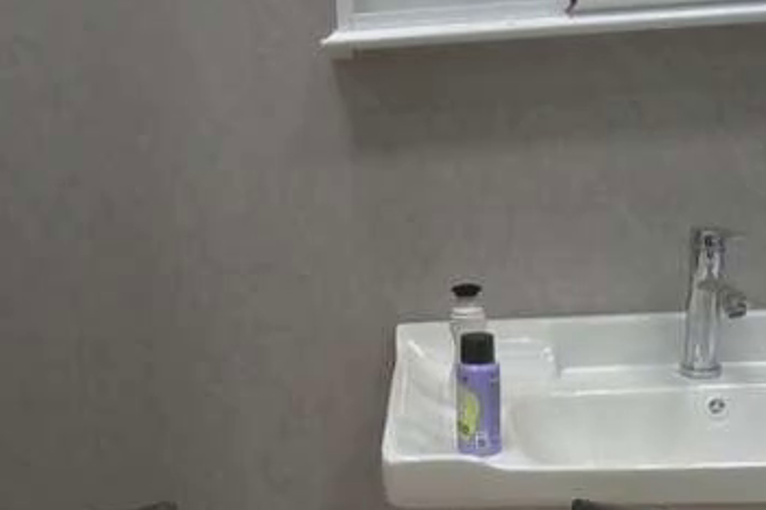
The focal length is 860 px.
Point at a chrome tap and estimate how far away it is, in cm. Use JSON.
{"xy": [712, 299], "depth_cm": 107.3}
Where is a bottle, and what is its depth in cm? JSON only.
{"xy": [481, 375], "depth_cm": 84.9}
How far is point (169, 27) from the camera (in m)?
1.17
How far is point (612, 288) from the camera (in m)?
1.18
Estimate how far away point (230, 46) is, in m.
1.17
